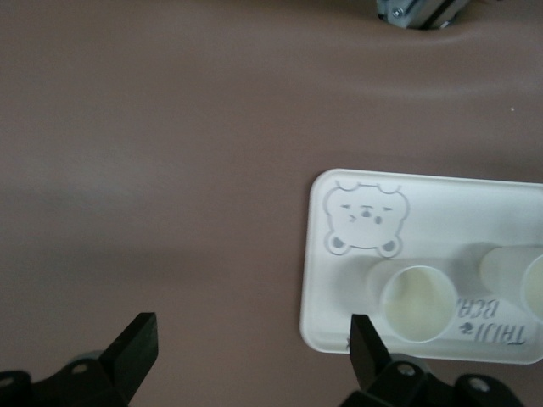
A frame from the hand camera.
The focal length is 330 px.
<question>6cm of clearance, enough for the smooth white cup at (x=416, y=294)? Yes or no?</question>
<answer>No.</answer>
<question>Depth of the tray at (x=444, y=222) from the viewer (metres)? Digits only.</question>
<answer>0.399</answer>
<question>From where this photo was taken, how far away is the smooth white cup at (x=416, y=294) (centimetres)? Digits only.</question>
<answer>40.0</answer>
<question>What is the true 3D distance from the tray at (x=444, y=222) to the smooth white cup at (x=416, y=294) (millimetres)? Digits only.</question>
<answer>94</answer>
